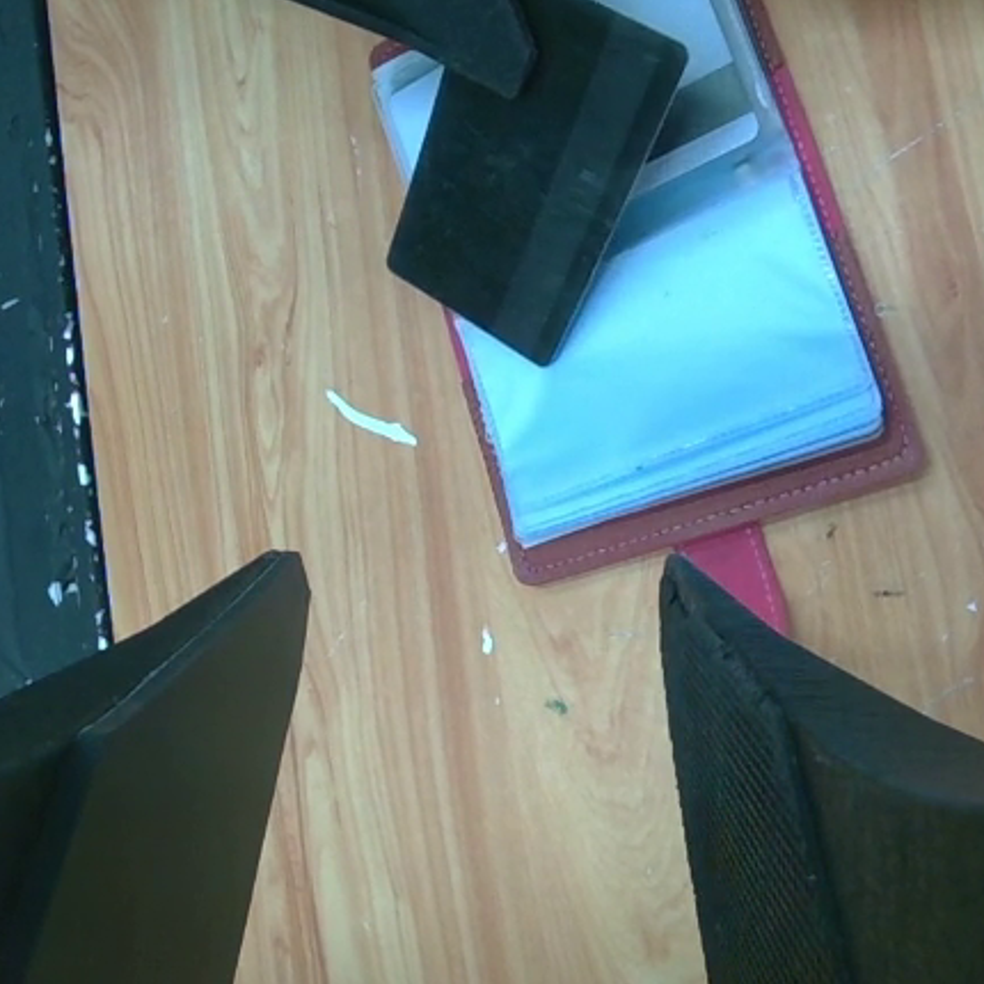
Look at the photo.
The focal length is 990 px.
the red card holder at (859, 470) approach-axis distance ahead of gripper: 5.9 centimeters.
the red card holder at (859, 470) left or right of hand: Right.
